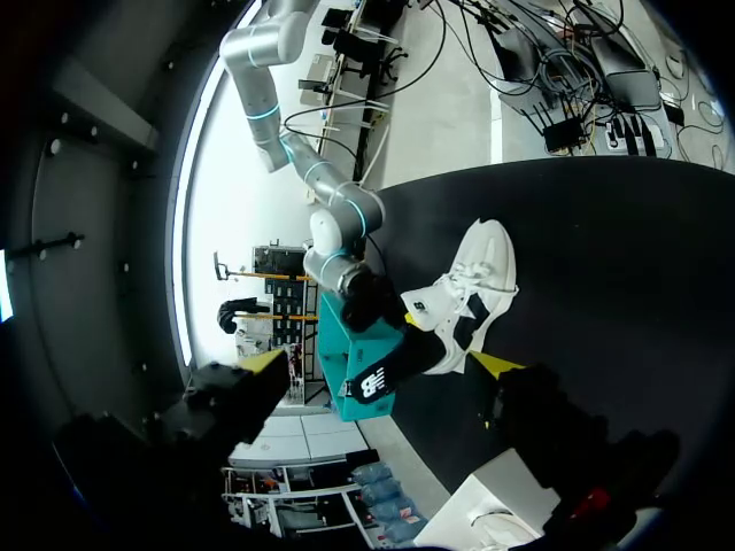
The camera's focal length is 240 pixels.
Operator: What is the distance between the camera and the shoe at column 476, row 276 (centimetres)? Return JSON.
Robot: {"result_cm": 33}
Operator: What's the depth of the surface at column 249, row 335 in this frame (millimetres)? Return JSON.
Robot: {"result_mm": 3147}
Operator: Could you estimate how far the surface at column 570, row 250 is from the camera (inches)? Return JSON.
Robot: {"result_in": 10}
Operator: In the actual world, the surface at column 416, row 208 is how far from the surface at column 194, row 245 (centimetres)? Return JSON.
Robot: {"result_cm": 318}
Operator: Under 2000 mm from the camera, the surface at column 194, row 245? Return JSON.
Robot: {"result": false}
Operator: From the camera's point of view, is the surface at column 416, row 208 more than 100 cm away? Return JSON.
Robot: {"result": false}
